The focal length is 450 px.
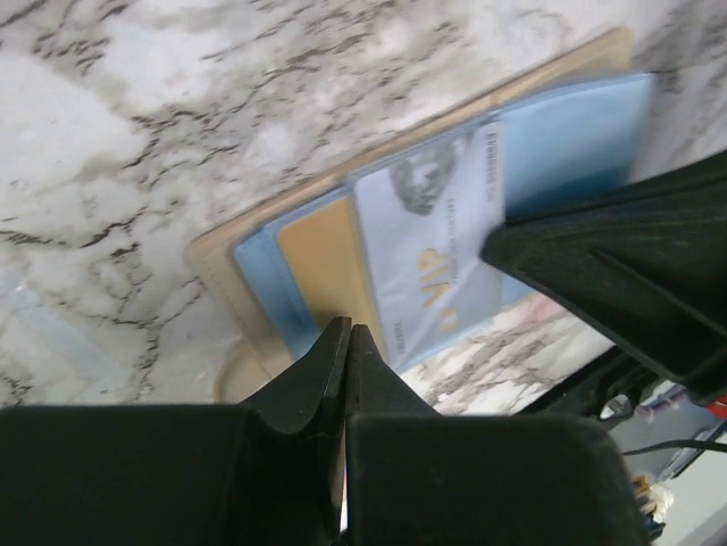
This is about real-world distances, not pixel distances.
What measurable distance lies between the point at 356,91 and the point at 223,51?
0.04 metres

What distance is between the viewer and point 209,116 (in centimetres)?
10.4

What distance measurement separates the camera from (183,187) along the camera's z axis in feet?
0.36

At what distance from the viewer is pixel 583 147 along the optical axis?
0.16 metres

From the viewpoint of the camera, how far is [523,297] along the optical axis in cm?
20.9

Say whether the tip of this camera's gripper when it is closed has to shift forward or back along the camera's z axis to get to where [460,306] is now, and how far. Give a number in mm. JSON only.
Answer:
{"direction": "forward", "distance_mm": 30}

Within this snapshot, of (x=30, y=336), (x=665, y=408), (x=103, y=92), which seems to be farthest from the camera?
(x=665, y=408)

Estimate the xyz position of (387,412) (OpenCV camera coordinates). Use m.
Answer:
(0.004, 0.023, 0.075)

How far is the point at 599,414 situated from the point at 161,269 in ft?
1.17

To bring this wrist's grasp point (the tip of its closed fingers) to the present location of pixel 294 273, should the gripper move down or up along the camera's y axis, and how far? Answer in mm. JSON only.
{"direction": "up", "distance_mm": 20}

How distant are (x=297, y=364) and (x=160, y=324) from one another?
52 millimetres

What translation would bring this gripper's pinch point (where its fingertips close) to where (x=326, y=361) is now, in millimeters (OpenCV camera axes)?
(-3, 1, -45)

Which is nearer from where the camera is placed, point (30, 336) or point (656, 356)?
point (30, 336)

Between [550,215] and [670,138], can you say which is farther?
[670,138]

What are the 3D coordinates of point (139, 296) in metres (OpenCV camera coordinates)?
(-0.062, 0.005, 0.121)

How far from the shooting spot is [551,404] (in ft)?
1.05

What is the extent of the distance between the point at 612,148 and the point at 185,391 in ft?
0.57

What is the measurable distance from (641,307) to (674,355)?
0.063 feet

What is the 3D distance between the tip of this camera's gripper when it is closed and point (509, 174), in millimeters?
77

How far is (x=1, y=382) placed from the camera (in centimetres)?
11.6

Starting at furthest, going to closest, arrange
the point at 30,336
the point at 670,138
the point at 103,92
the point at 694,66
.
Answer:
the point at 670,138, the point at 694,66, the point at 30,336, the point at 103,92

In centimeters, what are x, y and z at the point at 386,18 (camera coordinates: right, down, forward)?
(0.5, -6.5, 11.1)

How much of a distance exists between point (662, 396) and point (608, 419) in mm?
90

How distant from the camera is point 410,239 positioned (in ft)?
0.48

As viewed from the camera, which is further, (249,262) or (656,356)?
(656,356)

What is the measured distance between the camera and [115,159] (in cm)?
10.0

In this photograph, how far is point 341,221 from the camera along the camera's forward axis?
0.433 feet
